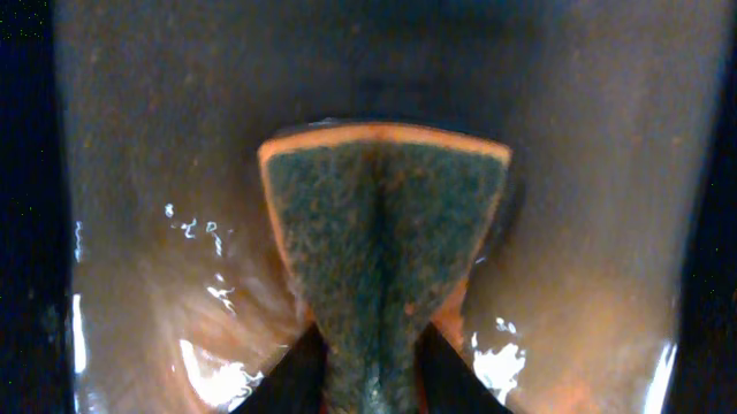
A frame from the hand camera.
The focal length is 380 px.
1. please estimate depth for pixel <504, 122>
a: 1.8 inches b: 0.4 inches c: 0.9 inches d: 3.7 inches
d
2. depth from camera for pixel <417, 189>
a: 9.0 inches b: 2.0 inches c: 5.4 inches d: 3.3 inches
d
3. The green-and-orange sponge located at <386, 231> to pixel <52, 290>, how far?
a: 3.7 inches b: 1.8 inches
a
